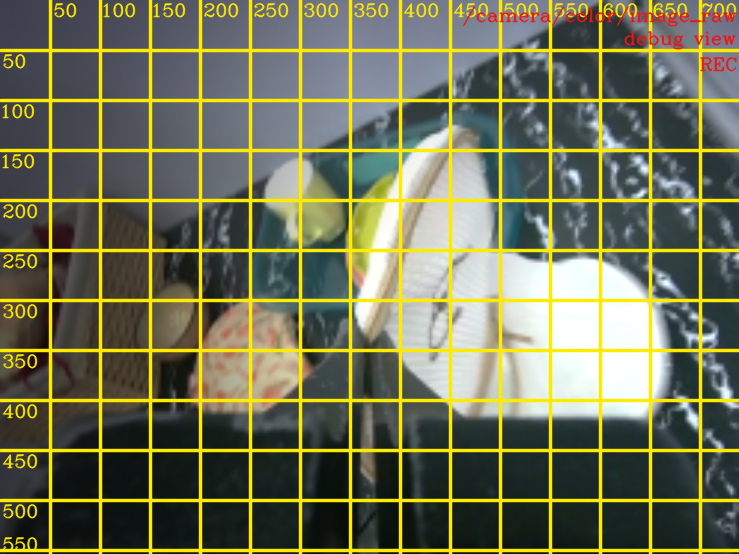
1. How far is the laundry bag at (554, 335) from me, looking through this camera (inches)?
18.0 inches
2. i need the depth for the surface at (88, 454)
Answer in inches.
1.2 inches
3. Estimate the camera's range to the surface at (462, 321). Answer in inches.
8.0 inches
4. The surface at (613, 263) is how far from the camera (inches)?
19.1 inches
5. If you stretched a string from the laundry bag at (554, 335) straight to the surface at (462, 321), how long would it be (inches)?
11.6 inches
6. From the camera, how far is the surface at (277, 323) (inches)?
25.1 inches
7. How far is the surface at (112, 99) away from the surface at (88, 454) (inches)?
31.9 inches
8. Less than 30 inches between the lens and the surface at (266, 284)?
yes
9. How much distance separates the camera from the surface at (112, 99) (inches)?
27.0 inches
